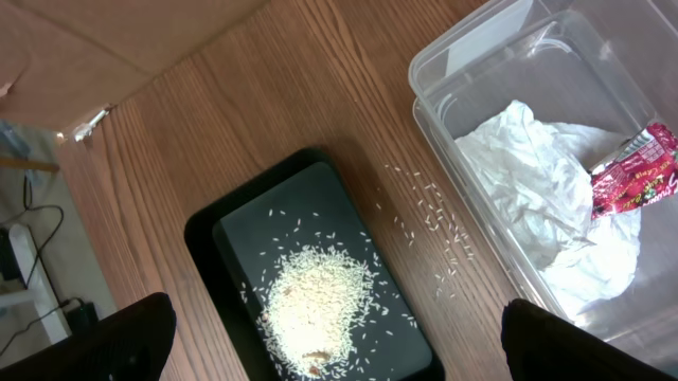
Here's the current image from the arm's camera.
Which one is closer to the lens, pixel (x=580, y=318) or pixel (x=25, y=286), in this image? Answer in a sentence.
The closer one is pixel (x=580, y=318).
Need the farther of pixel (x=408, y=183) and pixel (x=73, y=218) from the camera. Answer in a sentence.
Pixel (x=73, y=218) lies farther out.
what's the real distance pixel (x=73, y=218) to pixel (x=580, y=318)
Tell me briefly.
roughly 192.2 centimetres
What's the spatial distance between pixel (x=180, y=272) and pixel (x=42, y=231)? Answer in a sentence.
It's about 169.0 centimetres.
Now find how far pixel (x=364, y=318) is from pixel (x=408, y=183). Tell me briefly.
About 15.3 centimetres apart.
